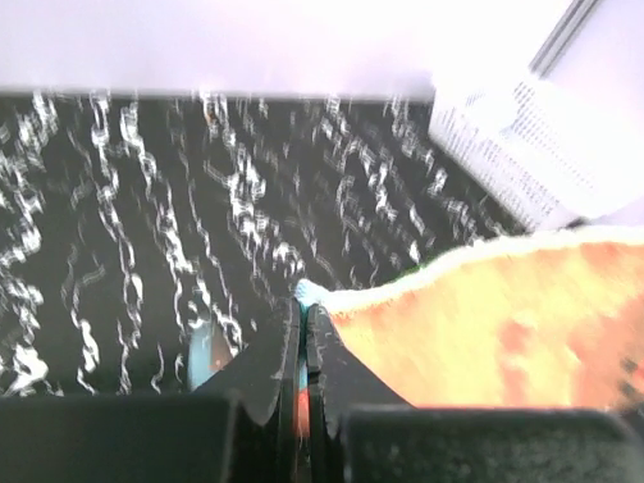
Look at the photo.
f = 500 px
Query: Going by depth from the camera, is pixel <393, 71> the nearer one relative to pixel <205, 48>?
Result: No.
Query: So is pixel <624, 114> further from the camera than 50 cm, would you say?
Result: Yes.
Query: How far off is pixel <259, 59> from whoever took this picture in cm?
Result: ~77.1 cm.
